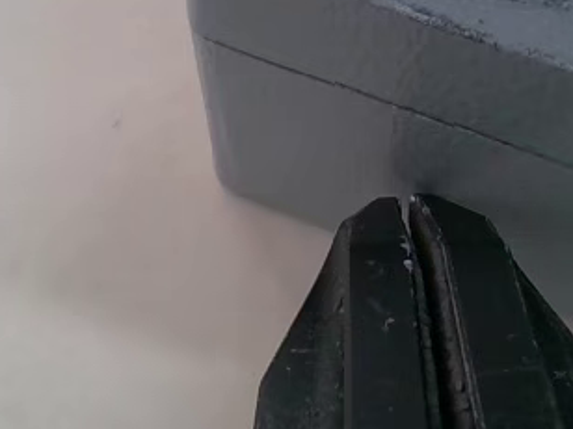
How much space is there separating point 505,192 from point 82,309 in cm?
6.8

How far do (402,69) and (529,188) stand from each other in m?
0.02

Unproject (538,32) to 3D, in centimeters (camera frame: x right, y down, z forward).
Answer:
(2.5, -1.8, 6.9)

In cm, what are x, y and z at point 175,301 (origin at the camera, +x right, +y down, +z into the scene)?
(-1.7, 1.4, 11.9)

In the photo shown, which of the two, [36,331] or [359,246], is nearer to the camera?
[359,246]

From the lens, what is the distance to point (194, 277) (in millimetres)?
120

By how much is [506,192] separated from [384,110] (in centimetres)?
1.9

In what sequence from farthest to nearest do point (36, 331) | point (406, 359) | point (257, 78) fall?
point (36, 331)
point (257, 78)
point (406, 359)

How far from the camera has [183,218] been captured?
12.4cm

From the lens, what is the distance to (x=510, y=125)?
78mm

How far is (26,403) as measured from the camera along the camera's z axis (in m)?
0.11

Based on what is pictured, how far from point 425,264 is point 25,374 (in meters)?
0.07

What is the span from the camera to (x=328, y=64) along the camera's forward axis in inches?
3.21

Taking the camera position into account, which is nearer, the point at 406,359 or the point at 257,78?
the point at 406,359

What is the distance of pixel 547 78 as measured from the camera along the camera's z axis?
7.0 cm

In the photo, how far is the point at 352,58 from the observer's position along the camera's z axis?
0.08 m

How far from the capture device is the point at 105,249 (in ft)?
0.40

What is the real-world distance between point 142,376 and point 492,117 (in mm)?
67

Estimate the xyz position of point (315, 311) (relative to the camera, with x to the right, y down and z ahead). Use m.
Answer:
(0.003, 0.010, 0.074)

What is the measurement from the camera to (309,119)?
0.09 meters

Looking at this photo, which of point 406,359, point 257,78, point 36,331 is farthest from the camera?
point 36,331

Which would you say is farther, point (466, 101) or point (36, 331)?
point (36, 331)

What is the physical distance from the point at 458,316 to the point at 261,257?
5.9 centimetres
